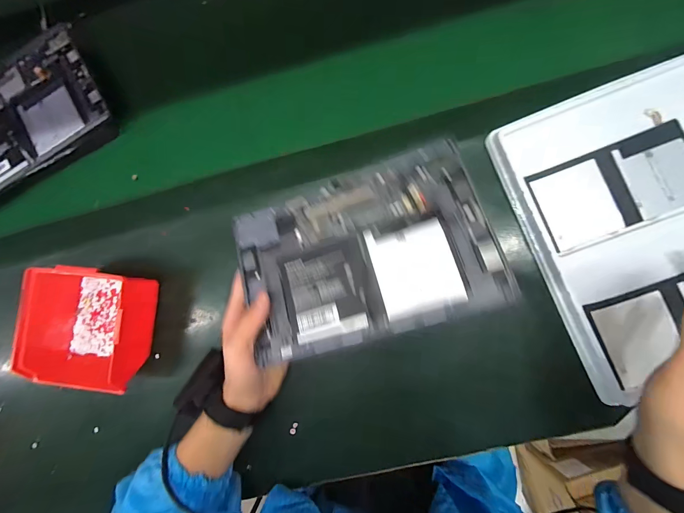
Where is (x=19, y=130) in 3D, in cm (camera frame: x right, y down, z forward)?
(-43.4, -17.0, 41.7)

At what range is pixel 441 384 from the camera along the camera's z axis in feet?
1.20

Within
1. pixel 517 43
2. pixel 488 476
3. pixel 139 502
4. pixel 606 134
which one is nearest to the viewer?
pixel 139 502

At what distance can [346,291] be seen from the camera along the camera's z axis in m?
0.31

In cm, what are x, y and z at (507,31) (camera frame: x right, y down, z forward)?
(24.4, -33.1, 45.6)

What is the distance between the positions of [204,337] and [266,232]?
0.653 feet

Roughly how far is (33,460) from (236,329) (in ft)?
1.20

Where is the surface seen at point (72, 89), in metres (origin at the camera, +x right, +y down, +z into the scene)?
(-0.365, -0.226, 0.419)

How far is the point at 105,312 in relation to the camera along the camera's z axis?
1.311ft

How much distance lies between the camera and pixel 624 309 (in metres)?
0.33

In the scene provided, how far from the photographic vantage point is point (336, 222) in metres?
0.33

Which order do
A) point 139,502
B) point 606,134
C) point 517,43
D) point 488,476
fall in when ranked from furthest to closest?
1. point 517,43
2. point 488,476
3. point 606,134
4. point 139,502

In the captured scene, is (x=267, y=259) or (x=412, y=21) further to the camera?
(x=412, y=21)

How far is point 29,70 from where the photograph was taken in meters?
0.43

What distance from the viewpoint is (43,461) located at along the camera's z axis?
0.40 metres

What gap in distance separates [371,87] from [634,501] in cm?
59.4

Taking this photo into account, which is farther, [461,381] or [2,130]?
[2,130]

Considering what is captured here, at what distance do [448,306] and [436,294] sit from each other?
0.048 feet

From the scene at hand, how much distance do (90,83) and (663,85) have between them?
0.69 metres

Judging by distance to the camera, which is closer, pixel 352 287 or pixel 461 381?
pixel 352 287

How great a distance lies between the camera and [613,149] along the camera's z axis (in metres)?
0.34

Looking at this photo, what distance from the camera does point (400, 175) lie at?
319 millimetres

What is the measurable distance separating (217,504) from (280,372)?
0.14m
